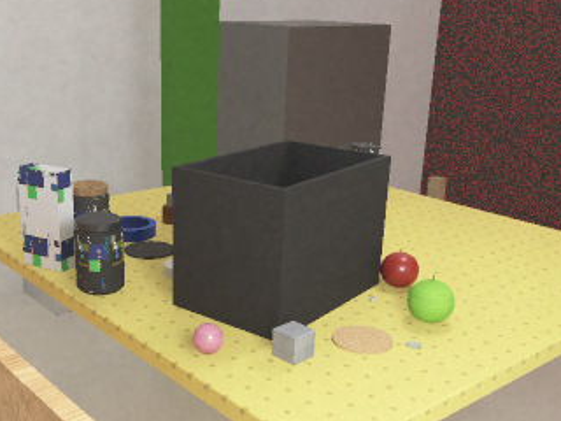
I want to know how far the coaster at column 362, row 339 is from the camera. Depth: 104.6 cm.
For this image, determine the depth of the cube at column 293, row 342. Approximately 95.7 cm.
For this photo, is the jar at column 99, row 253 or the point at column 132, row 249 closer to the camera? Should be the jar at column 99, row 253.
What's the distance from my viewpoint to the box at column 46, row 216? Somewhere near 122.9 cm.
